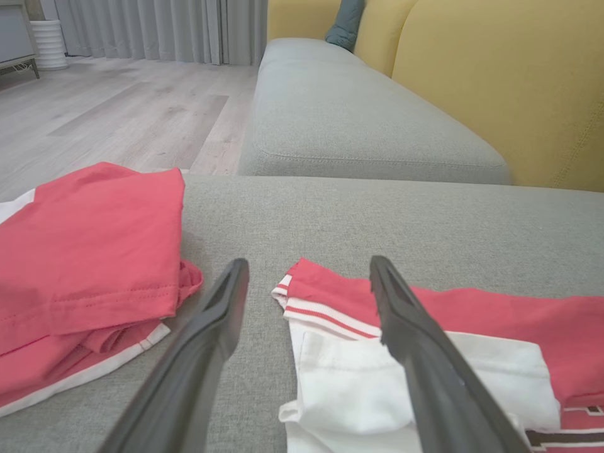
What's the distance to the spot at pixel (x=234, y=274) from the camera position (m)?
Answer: approximately 0.09 meters
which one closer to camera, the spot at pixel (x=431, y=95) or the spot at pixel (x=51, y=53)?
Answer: the spot at pixel (x=431, y=95)
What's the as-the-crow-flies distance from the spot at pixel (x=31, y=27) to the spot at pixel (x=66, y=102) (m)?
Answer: approximately 1.02 meters
